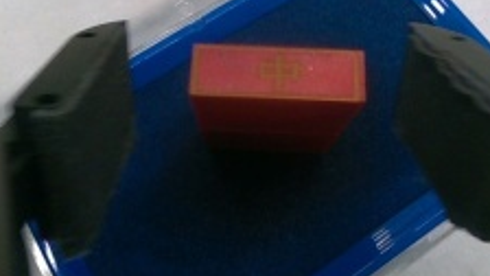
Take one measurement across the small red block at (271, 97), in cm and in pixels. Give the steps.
True size ~ 3.4 cm
Endpoints: (190, 94), (363, 102)
Apparent size = sqrt((363 - 190)**2 + (102 - 94)**2) = 173 px
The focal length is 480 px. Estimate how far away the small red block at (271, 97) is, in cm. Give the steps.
Distance = focal length * true size / apparent size = 480 * 3.4 / 173 = 9.4 cm
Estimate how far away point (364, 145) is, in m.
0.127
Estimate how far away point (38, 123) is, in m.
0.074
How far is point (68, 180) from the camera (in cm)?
7.7
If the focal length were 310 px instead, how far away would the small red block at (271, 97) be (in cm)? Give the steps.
Distance = focal length * true size / apparent size = 310 * 3.4 / 173 = 6.1 cm
